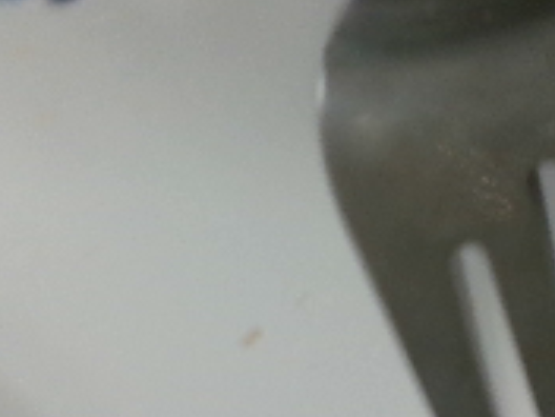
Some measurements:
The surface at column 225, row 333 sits 11.5 centimeters from the camera.
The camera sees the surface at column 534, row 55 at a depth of 7.7 centimeters.
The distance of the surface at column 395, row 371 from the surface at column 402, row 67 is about 4.8 centimeters.
